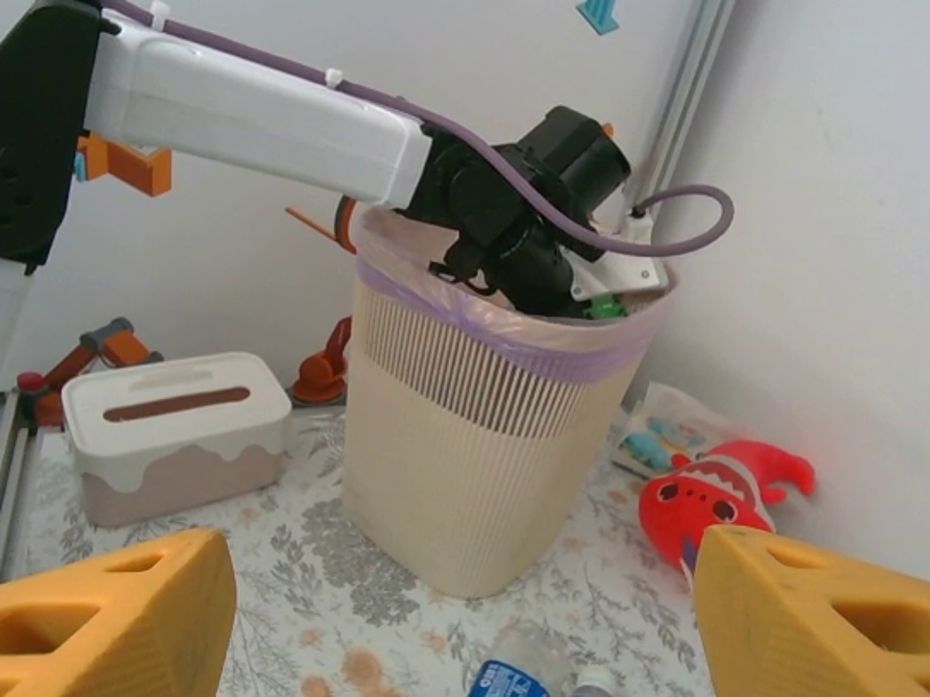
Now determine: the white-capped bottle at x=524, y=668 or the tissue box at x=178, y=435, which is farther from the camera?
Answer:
The farther one is the tissue box.
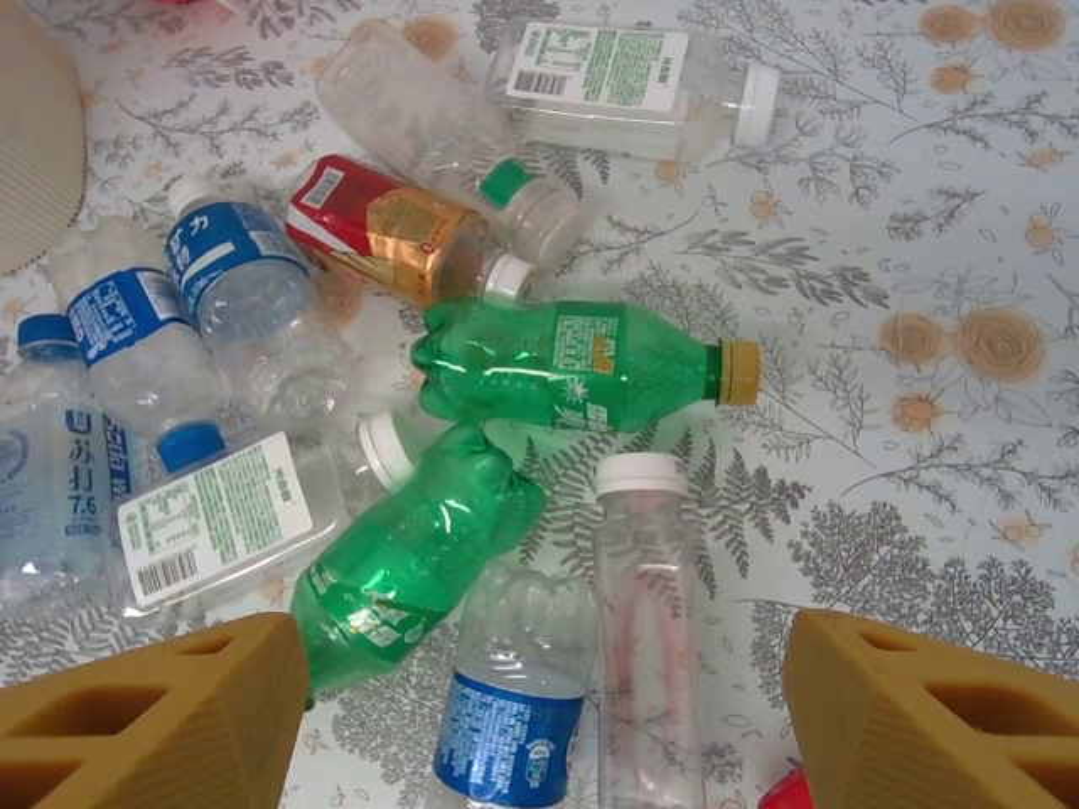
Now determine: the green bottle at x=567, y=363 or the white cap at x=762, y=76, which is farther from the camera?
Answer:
The farther one is the white cap.
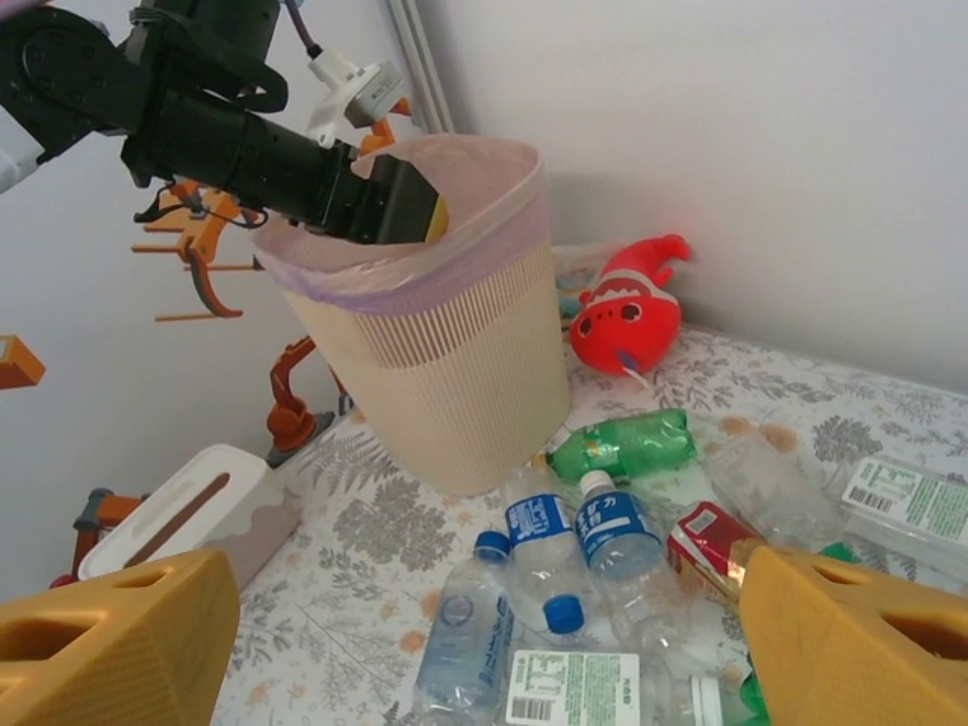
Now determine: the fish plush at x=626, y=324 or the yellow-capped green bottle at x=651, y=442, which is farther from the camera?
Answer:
The farther one is the fish plush.
